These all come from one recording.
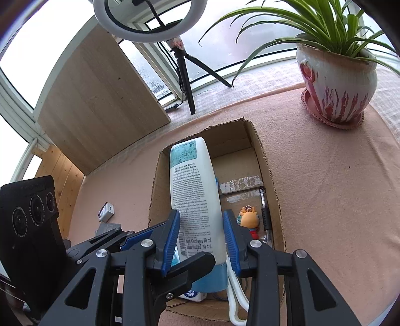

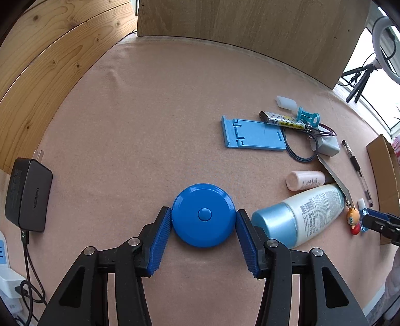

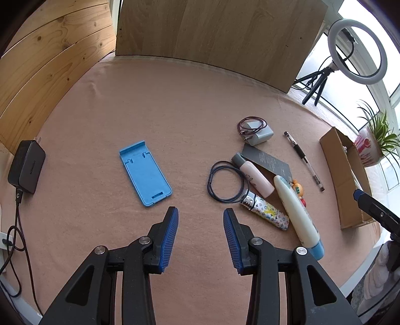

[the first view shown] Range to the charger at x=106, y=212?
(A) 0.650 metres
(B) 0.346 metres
B
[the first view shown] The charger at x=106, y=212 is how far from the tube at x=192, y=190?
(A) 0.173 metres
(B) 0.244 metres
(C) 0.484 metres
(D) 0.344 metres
D
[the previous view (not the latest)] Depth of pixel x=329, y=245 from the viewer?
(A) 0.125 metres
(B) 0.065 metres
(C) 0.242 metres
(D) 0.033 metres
A
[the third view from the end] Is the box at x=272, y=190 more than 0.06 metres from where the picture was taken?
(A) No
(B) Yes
B
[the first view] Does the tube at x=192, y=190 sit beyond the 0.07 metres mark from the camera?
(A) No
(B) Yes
B
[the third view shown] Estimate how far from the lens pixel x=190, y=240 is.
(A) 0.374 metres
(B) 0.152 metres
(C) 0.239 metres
B
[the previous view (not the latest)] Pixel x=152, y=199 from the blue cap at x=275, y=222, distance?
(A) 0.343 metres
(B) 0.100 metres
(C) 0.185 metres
B
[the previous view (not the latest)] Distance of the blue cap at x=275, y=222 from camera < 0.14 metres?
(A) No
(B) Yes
B
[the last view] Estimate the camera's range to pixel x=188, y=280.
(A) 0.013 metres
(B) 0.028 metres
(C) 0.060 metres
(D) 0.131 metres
D
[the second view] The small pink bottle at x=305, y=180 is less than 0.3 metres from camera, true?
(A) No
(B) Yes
B
